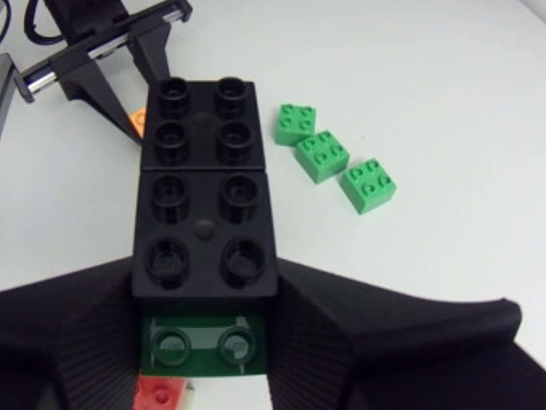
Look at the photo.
- viewer distance to the spot at pixel <453, 158>: 31.1 centimeters
- the spot at pixel <252, 365> / the spot at pixel <453, 158> distance: 29.6 centimeters
- viewer distance to the spot at pixel <371, 53>: 38.6 centimeters
- viewer distance to the spot at pixel <252, 365>: 8.6 centimeters
- lens-to-spot at pixel <105, 188> distance: 28.5 centimeters
- point-to-point distance the spot at pixel <129, 285>–the spot at pixel <0, 79>: 40.2 centimeters
- farther from camera (the spot at pixel <129, 285> vs the spot at pixel <0, 79>): the spot at pixel <0, 79>
